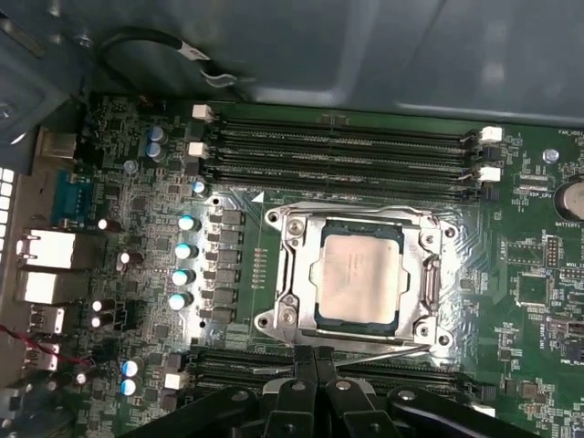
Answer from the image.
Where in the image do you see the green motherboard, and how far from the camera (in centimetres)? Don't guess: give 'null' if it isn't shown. (529, 274), 18.8 cm
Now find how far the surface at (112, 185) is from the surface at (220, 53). 9.4 cm.
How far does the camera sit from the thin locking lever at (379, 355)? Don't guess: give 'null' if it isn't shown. 18.5 cm.
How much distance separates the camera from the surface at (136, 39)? 14.6 cm.
